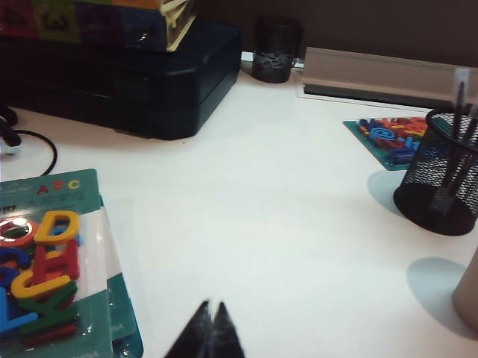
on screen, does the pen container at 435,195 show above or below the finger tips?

Above.

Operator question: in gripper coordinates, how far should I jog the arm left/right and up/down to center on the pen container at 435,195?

Right 19.1 centimeters and down 9.4 centimeters.

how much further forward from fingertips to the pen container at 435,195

21.8 centimeters.

